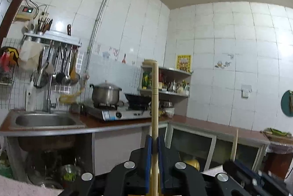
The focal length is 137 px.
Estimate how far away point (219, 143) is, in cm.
118.2
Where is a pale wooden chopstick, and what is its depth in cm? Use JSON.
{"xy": [154, 102], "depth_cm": 13.2}
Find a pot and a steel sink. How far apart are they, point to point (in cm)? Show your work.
Pot: at (106, 96), depth ~ 103.6 cm
Steel sink: at (44, 120), depth ~ 69.0 cm
Offset in the image plane ~ 39.7 cm
Depth offset = 103.6 - 69.0 = 34.6 cm
Total distance = sqrt(offset in the image plane**2 + depth offset**2) = sqrt(39.7**2 + 34.6**2) = 52.7 cm
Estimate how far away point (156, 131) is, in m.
0.118
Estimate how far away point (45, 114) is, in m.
0.789
